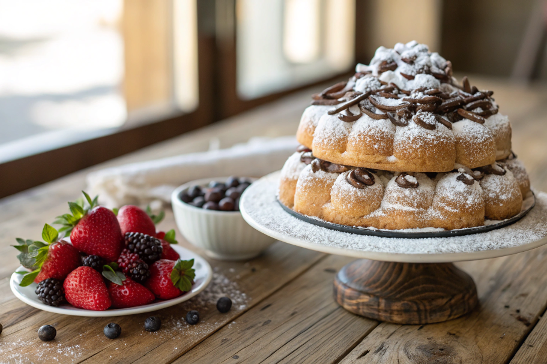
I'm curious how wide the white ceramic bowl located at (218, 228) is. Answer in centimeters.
9.6 centimeters.
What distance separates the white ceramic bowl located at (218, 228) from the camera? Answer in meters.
0.790 meters.
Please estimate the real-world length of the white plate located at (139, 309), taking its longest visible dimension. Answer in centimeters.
15.3 centimeters.
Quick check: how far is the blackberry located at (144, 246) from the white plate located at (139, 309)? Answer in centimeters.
5.3 centimeters.
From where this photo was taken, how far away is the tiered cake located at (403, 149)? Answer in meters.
0.651 meters.
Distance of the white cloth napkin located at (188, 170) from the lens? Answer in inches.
38.2 inches.
